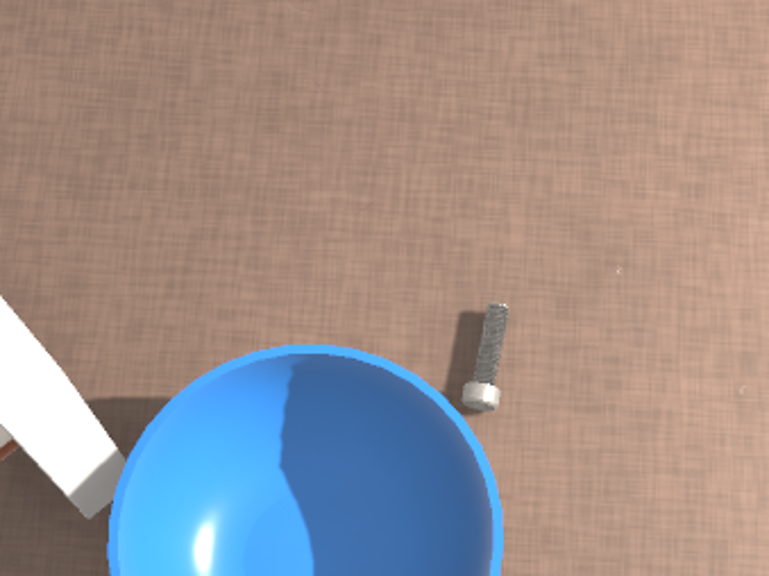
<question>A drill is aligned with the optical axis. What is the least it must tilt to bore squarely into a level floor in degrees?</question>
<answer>19 degrees.</answer>
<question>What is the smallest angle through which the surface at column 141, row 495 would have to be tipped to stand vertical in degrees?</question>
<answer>15 degrees.</answer>
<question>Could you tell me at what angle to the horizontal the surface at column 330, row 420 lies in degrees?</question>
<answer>49 degrees.</answer>
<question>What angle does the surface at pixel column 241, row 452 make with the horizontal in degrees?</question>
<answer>45 degrees.</answer>
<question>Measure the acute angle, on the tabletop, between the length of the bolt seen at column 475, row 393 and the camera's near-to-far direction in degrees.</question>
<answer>16 degrees.</answer>
